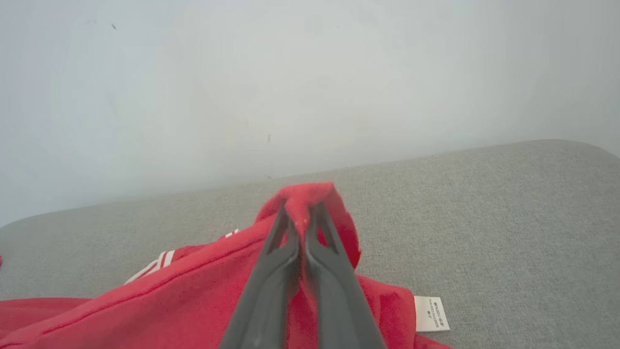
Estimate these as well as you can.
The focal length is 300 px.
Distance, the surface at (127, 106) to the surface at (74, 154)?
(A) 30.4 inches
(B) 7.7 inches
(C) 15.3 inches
B
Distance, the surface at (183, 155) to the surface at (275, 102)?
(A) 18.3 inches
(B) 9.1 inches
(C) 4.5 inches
B
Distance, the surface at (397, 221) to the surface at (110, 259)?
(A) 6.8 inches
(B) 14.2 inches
B
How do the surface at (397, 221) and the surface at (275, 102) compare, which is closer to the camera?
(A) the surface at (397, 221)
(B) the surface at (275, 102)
A
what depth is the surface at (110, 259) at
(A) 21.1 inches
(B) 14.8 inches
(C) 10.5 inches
B
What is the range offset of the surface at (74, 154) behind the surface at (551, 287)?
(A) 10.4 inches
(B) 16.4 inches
B
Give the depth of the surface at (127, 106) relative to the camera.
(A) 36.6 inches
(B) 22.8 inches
B
